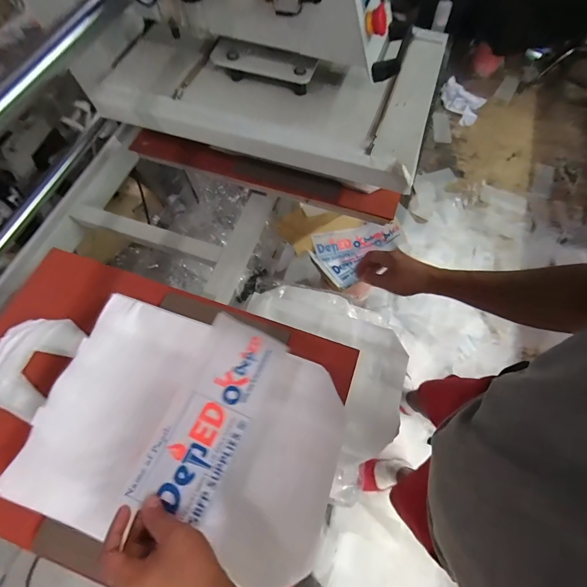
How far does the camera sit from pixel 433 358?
1.437 metres

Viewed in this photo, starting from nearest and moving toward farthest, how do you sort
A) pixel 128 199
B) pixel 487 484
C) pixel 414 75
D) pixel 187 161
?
pixel 487 484 → pixel 187 161 → pixel 414 75 → pixel 128 199

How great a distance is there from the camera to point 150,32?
647 millimetres

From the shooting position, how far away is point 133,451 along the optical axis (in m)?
0.469

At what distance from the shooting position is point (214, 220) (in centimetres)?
123.9

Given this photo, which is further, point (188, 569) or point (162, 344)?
point (162, 344)

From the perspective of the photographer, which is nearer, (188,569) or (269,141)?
(188,569)

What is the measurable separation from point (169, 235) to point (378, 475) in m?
1.098

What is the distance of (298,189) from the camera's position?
0.664m

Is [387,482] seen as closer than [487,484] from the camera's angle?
No

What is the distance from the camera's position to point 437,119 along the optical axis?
6.599ft

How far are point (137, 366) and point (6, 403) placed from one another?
0.209 m

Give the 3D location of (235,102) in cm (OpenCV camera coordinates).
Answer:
(-10.5, -35.0, 58.0)

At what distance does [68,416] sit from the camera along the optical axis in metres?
0.477

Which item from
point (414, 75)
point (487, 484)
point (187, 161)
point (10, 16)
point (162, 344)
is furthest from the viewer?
point (10, 16)

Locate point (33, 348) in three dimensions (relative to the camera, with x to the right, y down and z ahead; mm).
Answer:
(-424, 88, 545)

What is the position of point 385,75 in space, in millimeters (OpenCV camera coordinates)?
(154, -366, 518)

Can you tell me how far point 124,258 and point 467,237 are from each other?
1618mm

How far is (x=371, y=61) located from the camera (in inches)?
19.52

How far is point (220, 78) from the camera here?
0.599 m

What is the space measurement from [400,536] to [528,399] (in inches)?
43.45

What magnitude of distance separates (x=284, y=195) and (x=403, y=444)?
1.092 metres

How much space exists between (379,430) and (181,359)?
18.24 inches
